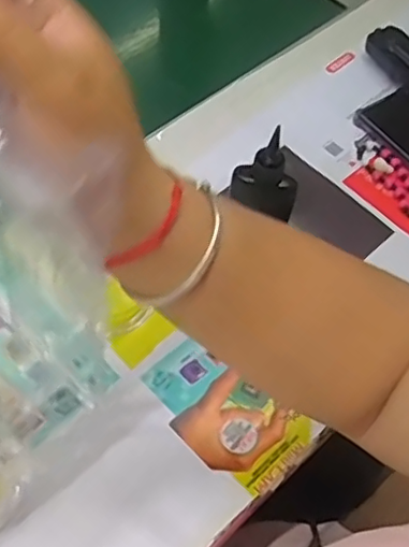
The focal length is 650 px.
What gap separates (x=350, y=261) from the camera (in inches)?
13.94

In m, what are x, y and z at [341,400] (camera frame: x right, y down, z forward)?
(0.076, 0.070, 0.358)

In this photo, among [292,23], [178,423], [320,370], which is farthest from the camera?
[292,23]

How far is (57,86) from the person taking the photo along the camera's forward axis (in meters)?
0.224

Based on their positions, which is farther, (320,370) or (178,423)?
(178,423)

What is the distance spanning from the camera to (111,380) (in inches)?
20.77

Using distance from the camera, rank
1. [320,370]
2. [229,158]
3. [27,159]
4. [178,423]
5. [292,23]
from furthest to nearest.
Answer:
[292,23] → [229,158] → [178,423] → [320,370] → [27,159]

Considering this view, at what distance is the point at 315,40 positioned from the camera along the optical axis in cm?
77.8

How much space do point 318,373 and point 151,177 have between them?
14.5 centimetres

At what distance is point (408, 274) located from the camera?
2.160 feet

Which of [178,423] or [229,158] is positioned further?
[229,158]

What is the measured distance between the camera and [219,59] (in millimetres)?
1184

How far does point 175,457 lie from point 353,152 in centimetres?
37.8

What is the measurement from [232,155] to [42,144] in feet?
1.864

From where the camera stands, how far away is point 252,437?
1.690 feet

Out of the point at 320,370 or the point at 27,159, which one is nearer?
the point at 27,159

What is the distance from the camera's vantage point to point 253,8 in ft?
3.393

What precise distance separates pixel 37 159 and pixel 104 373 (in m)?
0.319

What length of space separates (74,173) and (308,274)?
132 mm

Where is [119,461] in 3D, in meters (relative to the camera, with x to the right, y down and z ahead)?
(-0.066, 0.146, 0.502)

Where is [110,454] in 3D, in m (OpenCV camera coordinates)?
(-0.074, 0.141, 0.503)

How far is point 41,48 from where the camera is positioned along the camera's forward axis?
22.0 cm
